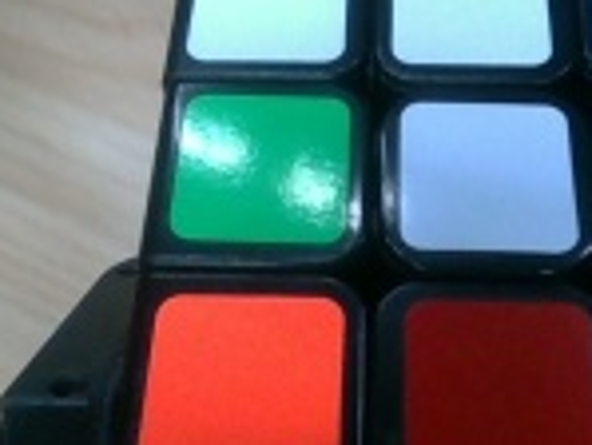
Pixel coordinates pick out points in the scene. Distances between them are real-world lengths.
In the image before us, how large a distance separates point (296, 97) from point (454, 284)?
0.078 ft

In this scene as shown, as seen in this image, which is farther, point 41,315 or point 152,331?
point 41,315

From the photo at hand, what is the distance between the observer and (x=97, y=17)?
24.7cm

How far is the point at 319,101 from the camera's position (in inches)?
3.24

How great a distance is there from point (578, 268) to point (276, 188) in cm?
2.7

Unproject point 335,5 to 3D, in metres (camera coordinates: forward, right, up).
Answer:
(0.088, 0.004, 0.022)

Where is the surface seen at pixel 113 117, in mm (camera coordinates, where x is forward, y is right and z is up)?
(226, -46, 27)

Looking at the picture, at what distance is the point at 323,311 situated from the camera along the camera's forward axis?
0.07m

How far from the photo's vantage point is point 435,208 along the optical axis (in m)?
0.08

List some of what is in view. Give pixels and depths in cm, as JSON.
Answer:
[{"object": "cube", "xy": [482, 168], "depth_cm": 7.7}]

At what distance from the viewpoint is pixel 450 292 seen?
72mm

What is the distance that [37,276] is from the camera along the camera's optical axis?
0.20 meters

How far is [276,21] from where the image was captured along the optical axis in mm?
87

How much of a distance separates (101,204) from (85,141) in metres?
0.02

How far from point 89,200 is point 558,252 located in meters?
0.16

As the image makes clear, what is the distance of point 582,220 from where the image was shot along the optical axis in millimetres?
74
